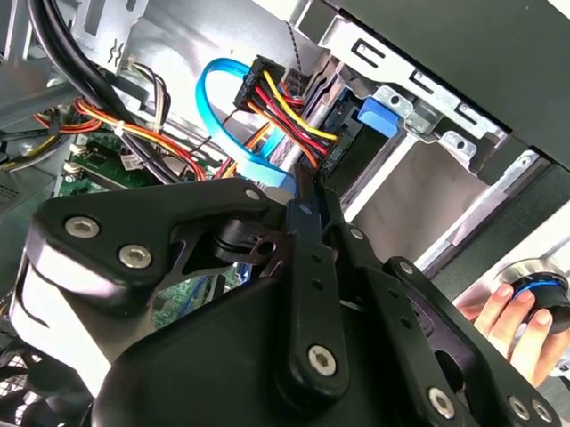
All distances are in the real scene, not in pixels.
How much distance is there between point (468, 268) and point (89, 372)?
15.6cm

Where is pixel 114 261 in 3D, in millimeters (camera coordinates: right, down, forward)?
(-34, 10, 70)

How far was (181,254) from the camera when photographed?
9.8 cm

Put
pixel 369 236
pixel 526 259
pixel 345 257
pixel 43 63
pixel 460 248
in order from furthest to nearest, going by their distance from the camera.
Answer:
1. pixel 526 259
2. pixel 369 236
3. pixel 43 63
4. pixel 460 248
5. pixel 345 257

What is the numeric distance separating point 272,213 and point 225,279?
0.264 metres

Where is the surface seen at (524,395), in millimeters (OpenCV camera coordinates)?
(57, 44, 83)

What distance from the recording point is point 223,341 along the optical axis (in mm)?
68

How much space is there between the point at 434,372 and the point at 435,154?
0.196m

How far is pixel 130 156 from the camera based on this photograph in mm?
297

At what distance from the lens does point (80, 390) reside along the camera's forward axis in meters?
0.322

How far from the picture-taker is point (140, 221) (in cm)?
8.2

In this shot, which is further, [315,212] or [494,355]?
[315,212]

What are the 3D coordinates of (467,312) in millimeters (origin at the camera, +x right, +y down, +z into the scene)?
(207, 115, 396)

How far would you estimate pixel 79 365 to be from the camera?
0.070 meters

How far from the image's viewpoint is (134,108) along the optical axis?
0.297 m

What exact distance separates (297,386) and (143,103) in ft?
0.964

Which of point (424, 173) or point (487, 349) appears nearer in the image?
point (487, 349)

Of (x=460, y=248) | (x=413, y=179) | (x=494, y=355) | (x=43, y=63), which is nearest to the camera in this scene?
(x=494, y=355)

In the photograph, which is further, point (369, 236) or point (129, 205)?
point (369, 236)

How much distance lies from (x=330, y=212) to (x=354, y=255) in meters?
0.025

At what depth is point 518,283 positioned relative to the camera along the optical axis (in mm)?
362

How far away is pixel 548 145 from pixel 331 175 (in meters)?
0.086

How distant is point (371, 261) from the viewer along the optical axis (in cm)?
11.3
